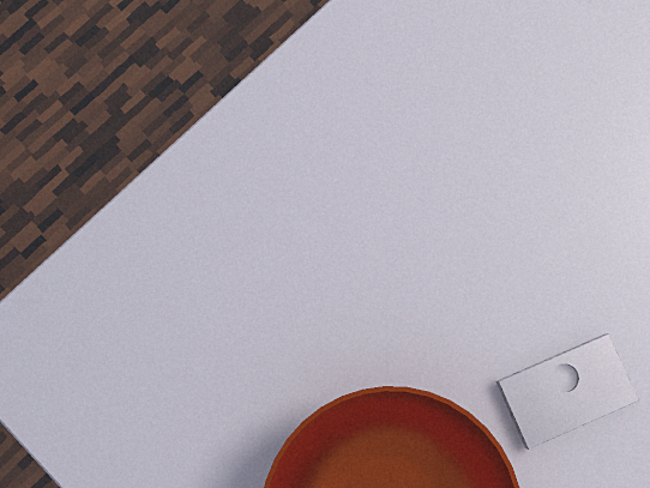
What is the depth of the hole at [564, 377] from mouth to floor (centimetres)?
0.4
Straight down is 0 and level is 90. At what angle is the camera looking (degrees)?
10
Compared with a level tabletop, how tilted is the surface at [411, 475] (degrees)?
0
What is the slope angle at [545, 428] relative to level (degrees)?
0
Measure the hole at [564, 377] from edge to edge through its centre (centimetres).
1.9
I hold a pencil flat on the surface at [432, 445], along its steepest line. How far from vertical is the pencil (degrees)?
56
